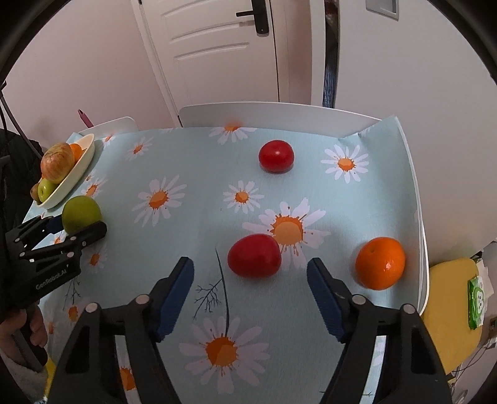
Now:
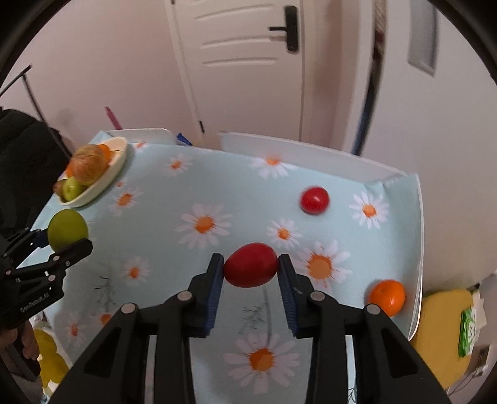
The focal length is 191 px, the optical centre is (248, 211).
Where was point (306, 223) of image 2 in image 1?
[268, 183]
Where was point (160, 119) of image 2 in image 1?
[137, 117]
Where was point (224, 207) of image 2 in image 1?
[179, 179]
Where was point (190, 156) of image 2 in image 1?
[151, 138]
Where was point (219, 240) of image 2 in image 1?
[171, 212]
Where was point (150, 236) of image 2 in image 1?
[110, 220]
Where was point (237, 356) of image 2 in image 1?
[193, 346]
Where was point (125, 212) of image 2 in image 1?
hidden
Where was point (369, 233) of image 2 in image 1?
[348, 187]
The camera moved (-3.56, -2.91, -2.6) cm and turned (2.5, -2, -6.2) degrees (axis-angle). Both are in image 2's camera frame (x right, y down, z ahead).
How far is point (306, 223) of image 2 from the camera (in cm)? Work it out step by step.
In image 1: (268, 183)
Lens distortion: small
With the camera's turn undone = (268, 183) rotated by (-2.5, 2, 6.2) degrees = (277, 194)
Parallax in x = 277 - 306 = -29 px
Pixels from centre = 277 - 248 = 29 px
Depth = (focal length * move right - pixels from centre * move ahead) / parallax = (191 * (-3.56) - 29 * (-2.6)) / (-29) = (-679.96 - (-75.4)) / (-29) = -604.56 / (-29) = 20.8 cm
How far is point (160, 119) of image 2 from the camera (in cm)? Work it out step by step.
In image 1: (137, 117)
Lens distortion: too large to triangulate
Depth by eye ~ 103.1 cm
